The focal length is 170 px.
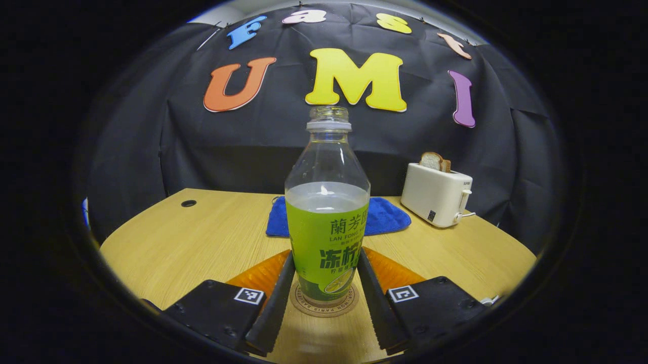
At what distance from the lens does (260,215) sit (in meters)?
0.347

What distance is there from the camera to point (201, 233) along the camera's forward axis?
23.7cm

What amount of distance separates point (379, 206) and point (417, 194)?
11.2 cm

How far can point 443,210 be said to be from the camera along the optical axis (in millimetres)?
281

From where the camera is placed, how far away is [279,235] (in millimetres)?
272

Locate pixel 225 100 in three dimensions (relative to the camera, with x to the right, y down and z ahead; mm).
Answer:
(-338, -334, 409)

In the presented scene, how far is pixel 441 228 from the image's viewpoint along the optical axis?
0.994 ft

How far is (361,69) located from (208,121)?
0.546 m

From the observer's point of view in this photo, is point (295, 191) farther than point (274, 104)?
No

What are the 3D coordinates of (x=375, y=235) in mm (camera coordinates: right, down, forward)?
(101, 108, 284)

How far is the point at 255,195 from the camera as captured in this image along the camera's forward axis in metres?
0.469

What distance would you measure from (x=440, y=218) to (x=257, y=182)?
520mm

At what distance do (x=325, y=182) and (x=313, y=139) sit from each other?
29mm

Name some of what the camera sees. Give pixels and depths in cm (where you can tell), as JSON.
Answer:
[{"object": "blue cloth", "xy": [387, 217], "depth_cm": 32.2}, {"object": "water bottle", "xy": [326, 228]}, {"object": "round coaster", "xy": [324, 306], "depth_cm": 10.9}, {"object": "white toaster", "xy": [438, 195], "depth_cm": 29.5}]

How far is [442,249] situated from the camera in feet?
0.729

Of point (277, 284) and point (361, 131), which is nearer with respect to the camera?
point (277, 284)

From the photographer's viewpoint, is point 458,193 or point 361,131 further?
point 361,131

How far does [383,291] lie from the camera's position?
0.210 feet
